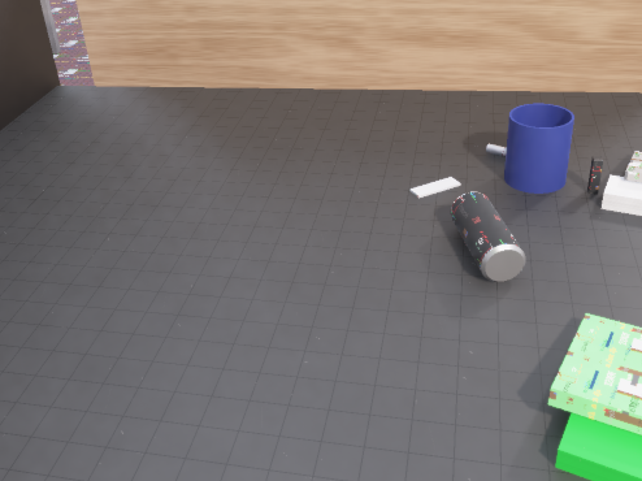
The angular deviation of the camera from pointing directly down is 57°.
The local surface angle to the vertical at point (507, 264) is 0°.
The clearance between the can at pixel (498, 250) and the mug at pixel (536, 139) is 104 mm.
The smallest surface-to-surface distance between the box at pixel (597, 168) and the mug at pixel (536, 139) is 31 mm.
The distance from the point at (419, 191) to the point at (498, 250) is 236 mm.
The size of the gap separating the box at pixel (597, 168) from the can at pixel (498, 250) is 163 mm.
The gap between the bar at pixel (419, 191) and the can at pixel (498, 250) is 89 mm.
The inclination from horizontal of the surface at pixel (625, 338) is 9°.
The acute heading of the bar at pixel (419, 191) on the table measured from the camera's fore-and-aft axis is 65°.
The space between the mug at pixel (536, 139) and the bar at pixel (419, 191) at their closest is 65 mm.
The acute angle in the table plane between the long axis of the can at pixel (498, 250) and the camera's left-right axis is 82°.
